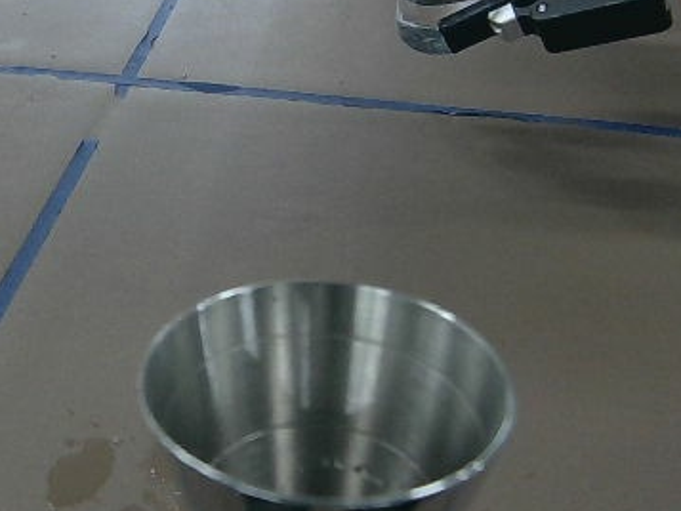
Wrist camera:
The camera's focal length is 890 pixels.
### Is point x=573, y=96 more in the foreground than point x=657, y=367? Write 1 for yes and 0 for no.
0

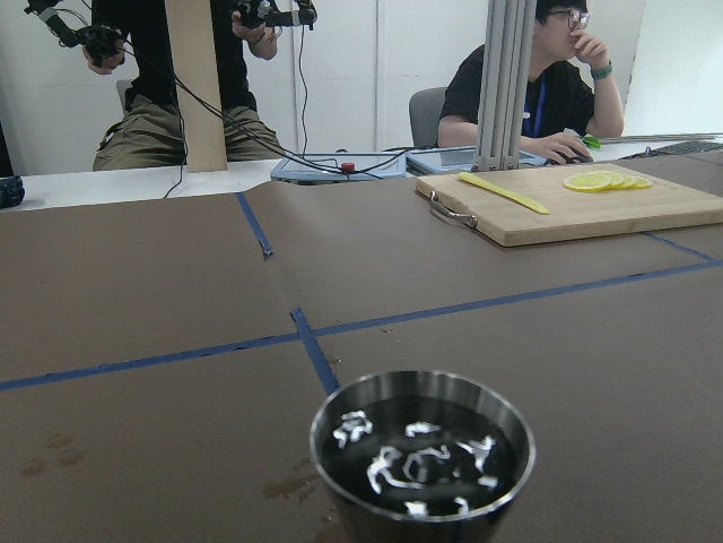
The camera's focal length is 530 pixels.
### Is point x=90, y=393 more in the foreground than point x=339, y=34? Write 1 for yes and 0 for no.
1

